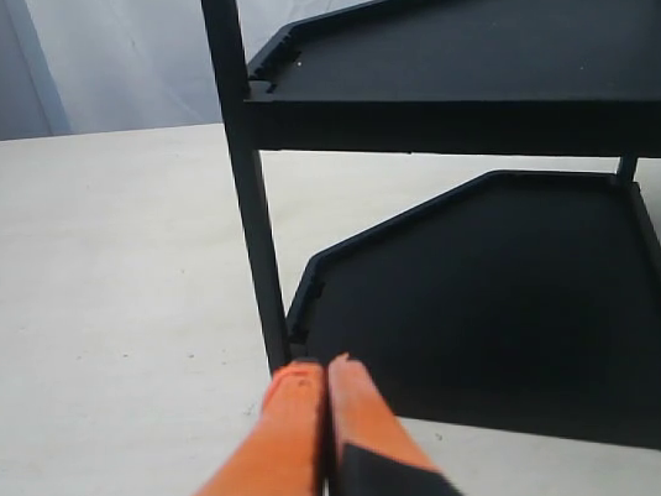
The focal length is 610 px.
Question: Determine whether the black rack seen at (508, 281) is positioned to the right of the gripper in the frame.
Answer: Yep

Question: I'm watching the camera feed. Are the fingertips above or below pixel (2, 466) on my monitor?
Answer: Above

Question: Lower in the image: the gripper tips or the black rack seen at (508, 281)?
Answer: The gripper tips

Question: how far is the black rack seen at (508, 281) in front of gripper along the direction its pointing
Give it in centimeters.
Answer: 27.9 centimetres

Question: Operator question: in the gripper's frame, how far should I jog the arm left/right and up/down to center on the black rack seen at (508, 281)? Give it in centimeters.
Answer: 12.7 centimetres to the right, 10.1 centimetres down

